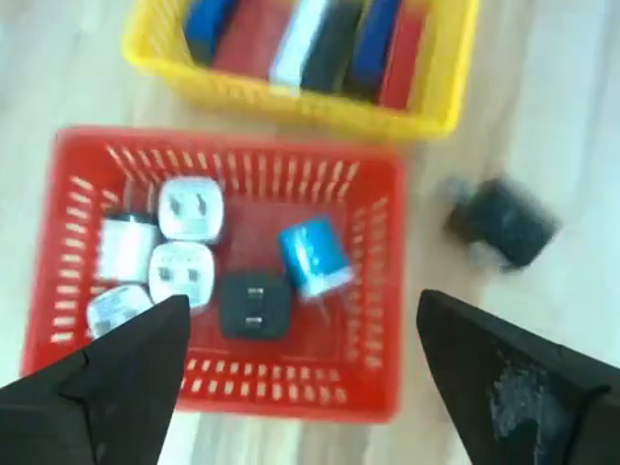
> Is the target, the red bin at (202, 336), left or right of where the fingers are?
left
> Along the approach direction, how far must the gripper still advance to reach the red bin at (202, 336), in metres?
about 0.095 metres
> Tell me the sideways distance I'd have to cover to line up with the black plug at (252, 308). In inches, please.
0.7 inches left
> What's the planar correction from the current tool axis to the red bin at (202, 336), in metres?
0.046 metres left, 0.072 metres down
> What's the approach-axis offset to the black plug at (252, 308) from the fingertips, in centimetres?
about 6.9 centimetres
